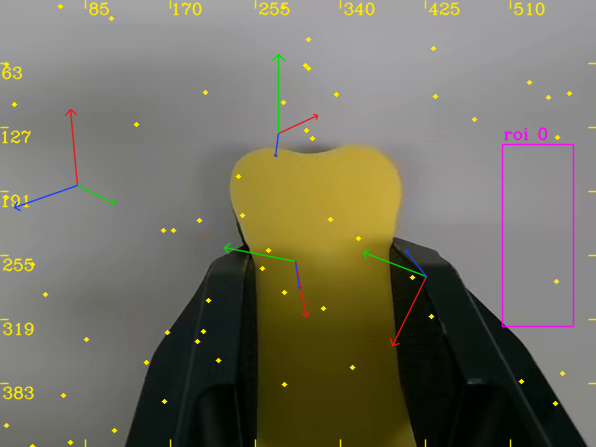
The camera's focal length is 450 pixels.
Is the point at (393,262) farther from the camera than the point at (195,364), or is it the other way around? the point at (393,262)
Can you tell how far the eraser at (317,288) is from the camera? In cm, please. 8.9 cm
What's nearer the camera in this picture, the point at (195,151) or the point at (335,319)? the point at (335,319)
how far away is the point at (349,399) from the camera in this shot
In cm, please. 8.4 cm
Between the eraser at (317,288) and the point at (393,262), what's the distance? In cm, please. 1.6 cm
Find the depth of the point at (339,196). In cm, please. 9.4 cm
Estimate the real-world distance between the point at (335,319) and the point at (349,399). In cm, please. 1.5 cm
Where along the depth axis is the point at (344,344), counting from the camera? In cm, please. 8.7 cm
